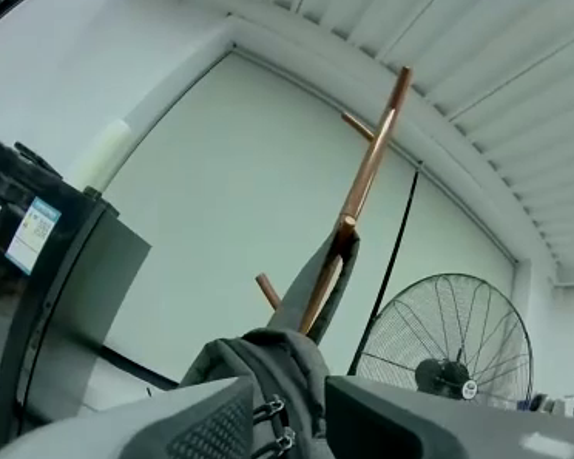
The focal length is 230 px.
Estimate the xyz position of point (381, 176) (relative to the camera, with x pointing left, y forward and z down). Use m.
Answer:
(-0.691, 1.650, -0.397)

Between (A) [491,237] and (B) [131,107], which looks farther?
(A) [491,237]

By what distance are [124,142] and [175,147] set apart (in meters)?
0.931

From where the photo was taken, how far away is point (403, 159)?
1781mm

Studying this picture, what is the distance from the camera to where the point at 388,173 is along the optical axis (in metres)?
1.680

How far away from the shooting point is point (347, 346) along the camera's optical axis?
123.9 centimetres

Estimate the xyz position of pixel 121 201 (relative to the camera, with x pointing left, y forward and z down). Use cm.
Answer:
(88.1, 110.2, -17.2)

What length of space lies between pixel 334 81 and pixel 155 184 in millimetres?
1403

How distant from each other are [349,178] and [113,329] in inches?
64.98

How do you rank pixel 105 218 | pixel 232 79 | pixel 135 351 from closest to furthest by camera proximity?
pixel 105 218 < pixel 135 351 < pixel 232 79

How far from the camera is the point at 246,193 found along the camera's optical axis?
1309 millimetres

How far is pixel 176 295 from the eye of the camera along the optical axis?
3.483 feet

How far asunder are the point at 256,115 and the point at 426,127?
4.195 ft

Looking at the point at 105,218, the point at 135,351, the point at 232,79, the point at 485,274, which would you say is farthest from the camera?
the point at 485,274

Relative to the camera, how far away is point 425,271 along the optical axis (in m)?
1.561

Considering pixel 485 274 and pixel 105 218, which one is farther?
pixel 485 274

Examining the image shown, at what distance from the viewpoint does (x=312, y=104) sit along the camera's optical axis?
164.6cm

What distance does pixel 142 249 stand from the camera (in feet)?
1.953

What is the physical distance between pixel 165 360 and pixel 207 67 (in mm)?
1850

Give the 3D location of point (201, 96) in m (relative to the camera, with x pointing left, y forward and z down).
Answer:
(0.547, 1.402, -0.877)

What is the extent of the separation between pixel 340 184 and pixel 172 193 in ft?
3.340

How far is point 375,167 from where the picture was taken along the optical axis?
42.8 cm

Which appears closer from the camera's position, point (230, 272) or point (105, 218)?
point (105, 218)
